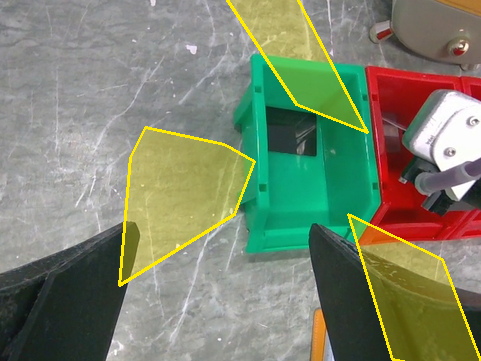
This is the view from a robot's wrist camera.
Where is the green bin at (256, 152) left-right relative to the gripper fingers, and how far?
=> 15mm to the right.
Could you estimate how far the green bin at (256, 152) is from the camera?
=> 272mm.
